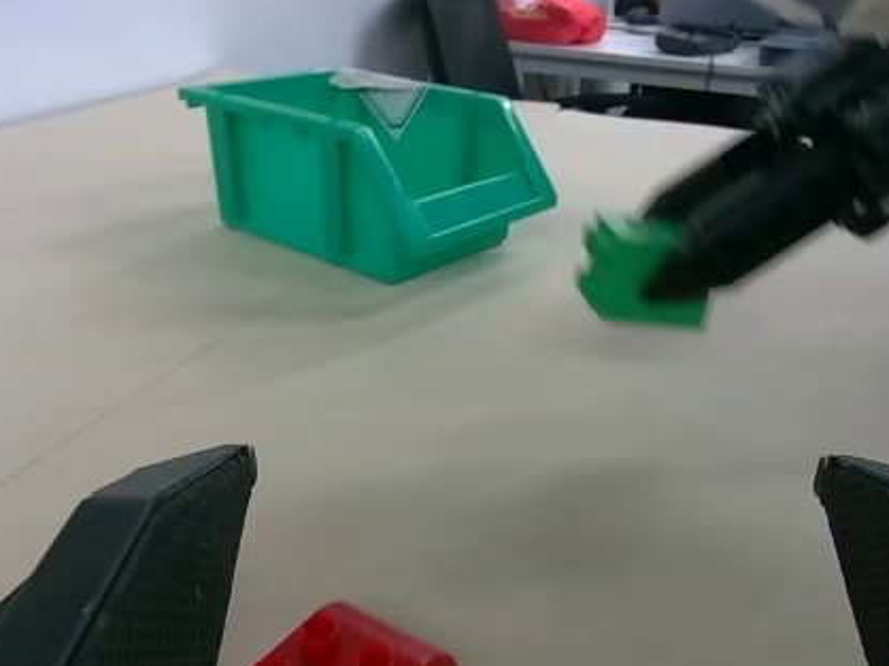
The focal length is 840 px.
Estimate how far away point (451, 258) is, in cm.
46.9
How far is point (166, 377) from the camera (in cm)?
34.6
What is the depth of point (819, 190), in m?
0.257
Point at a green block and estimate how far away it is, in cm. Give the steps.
Position in the image: (628, 252)
Edges: (640, 321), (647, 222)
Size in the image = sqrt((647 - 640)**2 + (321 - 222)**2) = 99 px
Physical size ~ 3.4 cm
Distance from the camera = focal length * physical size / size in the image = 840 * 3.4 / 99 = 28.8 cm
